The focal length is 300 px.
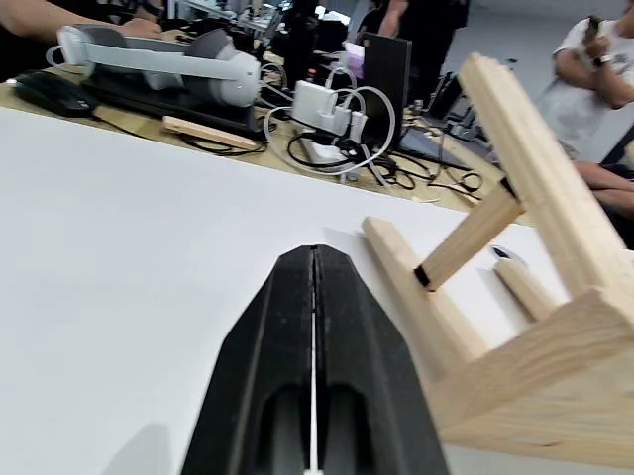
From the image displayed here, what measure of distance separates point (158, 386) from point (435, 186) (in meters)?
0.623

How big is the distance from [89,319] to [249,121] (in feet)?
1.384

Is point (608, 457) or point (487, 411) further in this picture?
point (608, 457)

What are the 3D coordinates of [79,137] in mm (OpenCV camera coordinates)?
(-272, -126, 347)

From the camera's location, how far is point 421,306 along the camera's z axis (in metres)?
0.251

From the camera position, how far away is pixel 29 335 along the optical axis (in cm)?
16.8

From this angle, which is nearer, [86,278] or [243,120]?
[86,278]

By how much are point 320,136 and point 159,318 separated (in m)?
0.433

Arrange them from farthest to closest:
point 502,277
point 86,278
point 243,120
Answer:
point 243,120 > point 502,277 > point 86,278

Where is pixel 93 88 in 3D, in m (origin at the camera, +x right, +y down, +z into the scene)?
(-0.324, -0.230, 0.437)

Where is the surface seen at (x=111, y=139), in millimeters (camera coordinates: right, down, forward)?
(-247, -129, 365)

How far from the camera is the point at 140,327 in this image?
7.56 inches

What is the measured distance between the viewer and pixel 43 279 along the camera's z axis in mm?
197

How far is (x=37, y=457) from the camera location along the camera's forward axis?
12.9cm

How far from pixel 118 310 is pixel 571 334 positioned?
242 mm

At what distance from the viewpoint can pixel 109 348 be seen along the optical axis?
176 millimetres

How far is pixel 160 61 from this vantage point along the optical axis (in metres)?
0.445

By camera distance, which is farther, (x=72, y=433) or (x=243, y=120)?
(x=243, y=120)

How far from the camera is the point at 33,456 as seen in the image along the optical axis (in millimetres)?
129

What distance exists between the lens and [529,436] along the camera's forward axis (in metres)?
0.165

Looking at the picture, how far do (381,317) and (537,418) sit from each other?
13.8 centimetres

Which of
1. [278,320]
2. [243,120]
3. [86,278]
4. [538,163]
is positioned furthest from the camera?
[243,120]

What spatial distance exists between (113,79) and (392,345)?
0.597m
